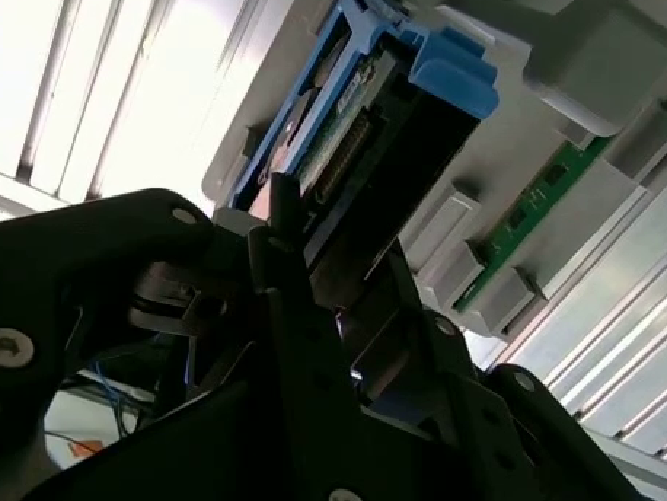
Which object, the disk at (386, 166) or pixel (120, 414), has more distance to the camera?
Between the disk at (386, 166) and pixel (120, 414), the one lying at greater depth is pixel (120, 414).
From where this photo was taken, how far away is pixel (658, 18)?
From the viewpoint of this photo, pixel (658, 18) is 28.4 cm away.
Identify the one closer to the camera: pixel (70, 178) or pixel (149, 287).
Of pixel (149, 287) and pixel (70, 178), the one nearer the lens is pixel (149, 287).
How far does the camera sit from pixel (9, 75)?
The distance from the camera to pixel (9, 75) is 28.5 cm.
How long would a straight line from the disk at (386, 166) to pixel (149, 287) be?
The 3D distance between the disk at (386, 166) and pixel (149, 287) comes to 5.9 cm.
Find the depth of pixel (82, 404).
In camera coordinates, pixel (82, 404) has a depth of 128.0 cm.
